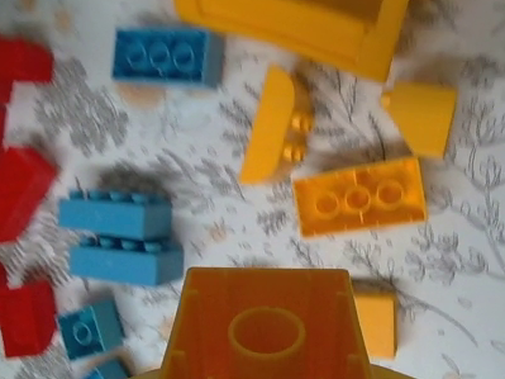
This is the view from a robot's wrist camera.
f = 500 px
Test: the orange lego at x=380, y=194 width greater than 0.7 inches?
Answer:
Yes
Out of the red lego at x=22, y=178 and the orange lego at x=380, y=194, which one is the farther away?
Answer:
Farther: the red lego
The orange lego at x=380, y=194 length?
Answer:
It's about 2.5 inches long.
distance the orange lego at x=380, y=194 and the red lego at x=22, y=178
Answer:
~9.2 inches
